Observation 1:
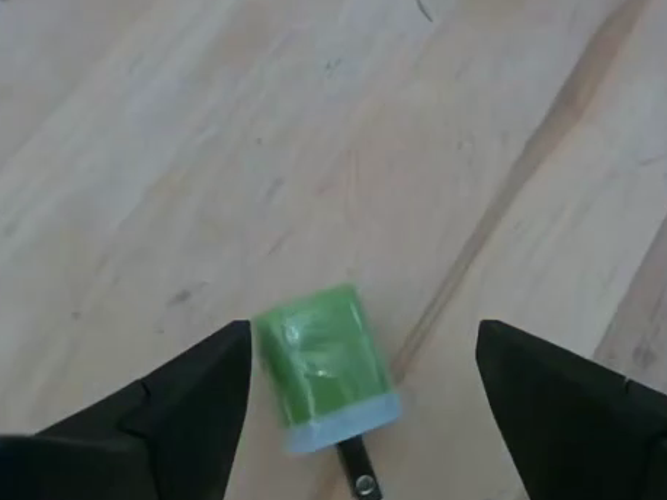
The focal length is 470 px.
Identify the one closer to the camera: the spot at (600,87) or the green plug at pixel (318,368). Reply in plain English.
Closer: the green plug at pixel (318,368)
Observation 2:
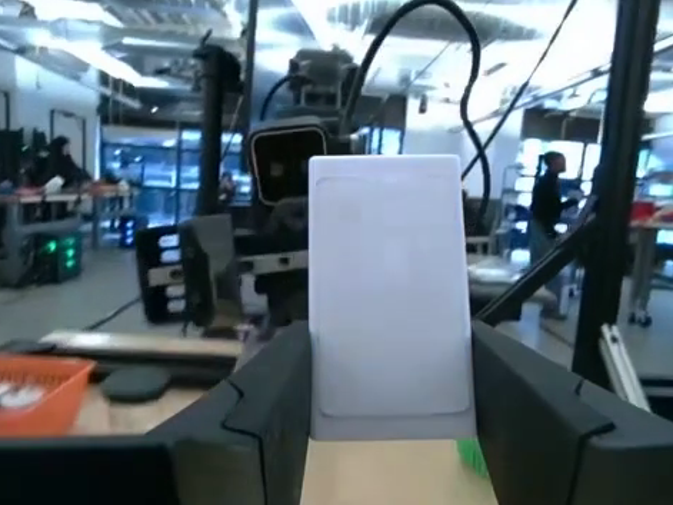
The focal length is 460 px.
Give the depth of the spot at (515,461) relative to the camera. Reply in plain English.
Looks like 79 mm.
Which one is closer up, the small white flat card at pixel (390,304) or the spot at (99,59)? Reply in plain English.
The closer one is the small white flat card at pixel (390,304).
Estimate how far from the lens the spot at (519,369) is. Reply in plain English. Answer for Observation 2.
Around 79 mm.
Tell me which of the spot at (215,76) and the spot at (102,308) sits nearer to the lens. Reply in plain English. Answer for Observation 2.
The spot at (215,76), it seems.
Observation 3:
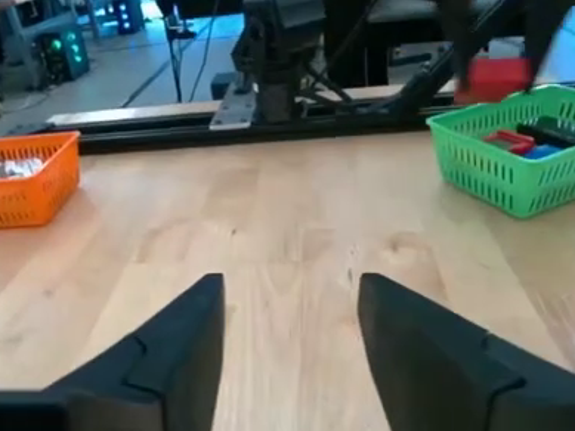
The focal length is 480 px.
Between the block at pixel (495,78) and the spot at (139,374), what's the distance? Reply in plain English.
~322 mm
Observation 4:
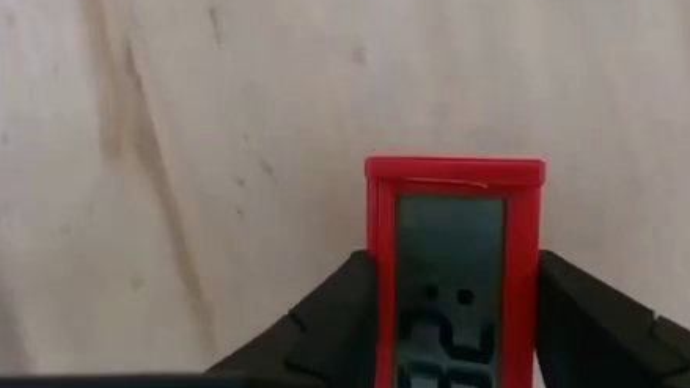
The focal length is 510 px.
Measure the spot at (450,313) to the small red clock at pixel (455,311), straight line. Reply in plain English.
1 mm
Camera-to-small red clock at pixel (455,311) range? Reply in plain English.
Depth: 96 mm.
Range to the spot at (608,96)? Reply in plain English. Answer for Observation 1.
Looks like 154 mm.
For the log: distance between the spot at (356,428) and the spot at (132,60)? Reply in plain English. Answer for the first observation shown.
My estimate is 138 mm.
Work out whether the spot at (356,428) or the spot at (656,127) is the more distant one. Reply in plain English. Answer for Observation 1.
The spot at (656,127) is the more distant one.
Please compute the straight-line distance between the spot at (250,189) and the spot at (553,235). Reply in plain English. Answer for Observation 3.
They're about 253 mm apart.
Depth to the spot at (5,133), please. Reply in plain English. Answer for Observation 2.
Depth: 4255 mm.
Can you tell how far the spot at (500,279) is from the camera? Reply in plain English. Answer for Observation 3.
326 mm, roughly.
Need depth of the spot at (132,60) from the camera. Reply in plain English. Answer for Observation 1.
Estimated at 158 mm.
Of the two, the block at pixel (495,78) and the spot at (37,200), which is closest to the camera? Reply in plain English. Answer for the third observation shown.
The block at pixel (495,78) is the nearer one.
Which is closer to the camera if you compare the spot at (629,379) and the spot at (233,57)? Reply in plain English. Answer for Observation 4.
That would be the spot at (629,379).
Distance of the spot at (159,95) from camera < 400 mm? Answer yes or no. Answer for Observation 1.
Yes.
